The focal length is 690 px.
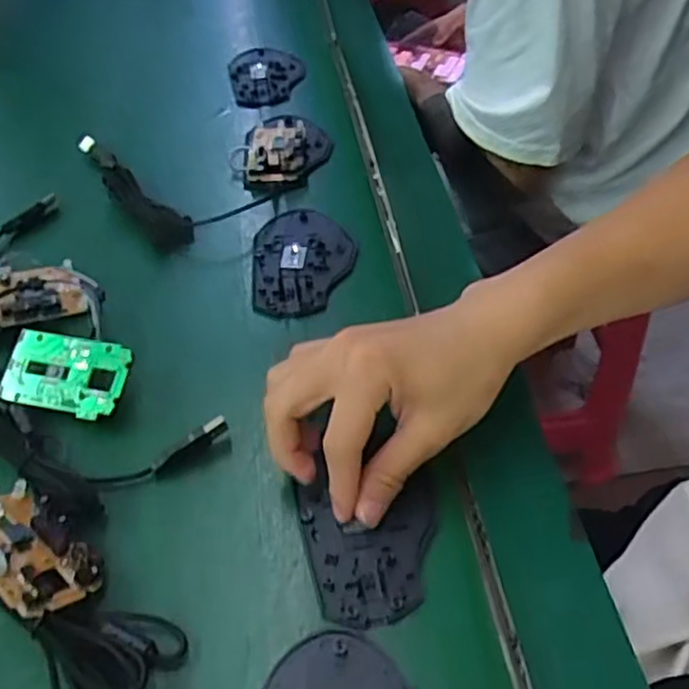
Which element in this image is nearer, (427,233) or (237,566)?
(237,566)

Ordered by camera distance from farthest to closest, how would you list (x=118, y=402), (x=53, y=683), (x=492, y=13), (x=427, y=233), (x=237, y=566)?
(x=427, y=233) → (x=492, y=13) → (x=118, y=402) → (x=237, y=566) → (x=53, y=683)

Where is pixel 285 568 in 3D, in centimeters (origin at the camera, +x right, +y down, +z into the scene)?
(-3.0, 11.3, 34.7)

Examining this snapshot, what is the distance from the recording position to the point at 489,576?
1.130ft

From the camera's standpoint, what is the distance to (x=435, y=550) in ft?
1.15

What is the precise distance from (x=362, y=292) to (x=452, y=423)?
0.16 m

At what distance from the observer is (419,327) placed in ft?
1.14

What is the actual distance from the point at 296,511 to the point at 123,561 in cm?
9.1

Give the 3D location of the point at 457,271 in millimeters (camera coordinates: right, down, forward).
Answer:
(138, -89, 849)

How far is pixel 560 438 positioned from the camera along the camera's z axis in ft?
3.86

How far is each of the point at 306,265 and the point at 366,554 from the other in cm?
22.8

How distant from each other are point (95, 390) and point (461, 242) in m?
0.51

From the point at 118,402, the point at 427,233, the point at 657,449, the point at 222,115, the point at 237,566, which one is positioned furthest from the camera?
the point at 657,449

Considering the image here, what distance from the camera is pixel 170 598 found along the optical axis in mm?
340

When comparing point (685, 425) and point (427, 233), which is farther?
point (685, 425)

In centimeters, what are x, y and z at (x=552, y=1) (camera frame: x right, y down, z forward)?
(17.3, -28.6, 57.4)

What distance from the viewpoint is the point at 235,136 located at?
0.65 metres

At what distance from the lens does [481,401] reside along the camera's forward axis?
1.166 feet

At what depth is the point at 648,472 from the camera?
4.182ft

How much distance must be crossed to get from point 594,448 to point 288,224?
0.89 meters

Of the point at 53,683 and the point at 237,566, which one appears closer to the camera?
the point at 53,683

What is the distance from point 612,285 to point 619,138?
37.7 cm

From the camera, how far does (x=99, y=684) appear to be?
30.0cm
